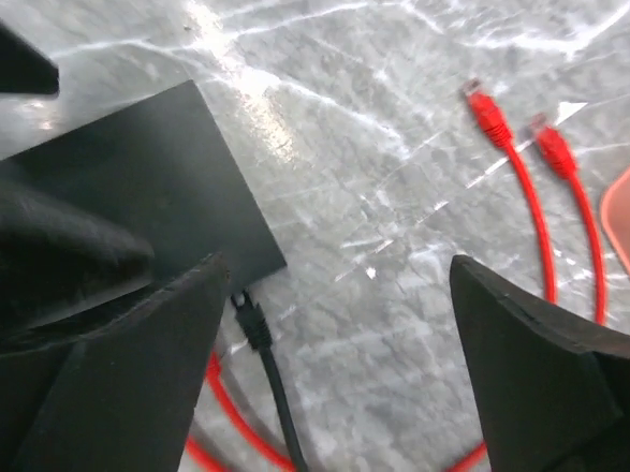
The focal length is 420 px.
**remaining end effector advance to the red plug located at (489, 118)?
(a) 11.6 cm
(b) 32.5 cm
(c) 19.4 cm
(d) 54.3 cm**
(a)

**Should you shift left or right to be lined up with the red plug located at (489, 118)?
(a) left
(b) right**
(b)

